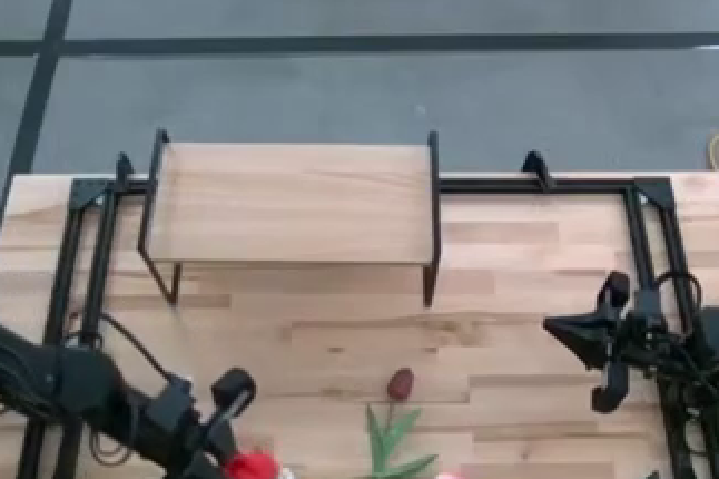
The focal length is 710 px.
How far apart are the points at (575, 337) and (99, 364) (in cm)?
55.3
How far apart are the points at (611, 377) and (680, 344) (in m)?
0.115
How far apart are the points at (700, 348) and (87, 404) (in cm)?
65.7
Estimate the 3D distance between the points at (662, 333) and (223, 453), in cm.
50.0
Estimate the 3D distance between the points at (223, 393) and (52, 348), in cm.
19.2
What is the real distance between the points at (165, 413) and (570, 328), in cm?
49.7
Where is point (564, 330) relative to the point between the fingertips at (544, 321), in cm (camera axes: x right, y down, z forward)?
2.1, 1.0, -1.4
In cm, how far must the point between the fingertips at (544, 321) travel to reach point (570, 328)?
3.3
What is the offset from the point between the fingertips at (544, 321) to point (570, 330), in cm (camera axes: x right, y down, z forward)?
2.8, 1.0, -1.8
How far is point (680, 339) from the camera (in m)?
0.857
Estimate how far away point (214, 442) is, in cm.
69.1
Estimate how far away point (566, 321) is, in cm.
88.2
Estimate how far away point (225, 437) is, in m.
0.699
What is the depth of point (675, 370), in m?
0.854
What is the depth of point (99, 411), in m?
0.672
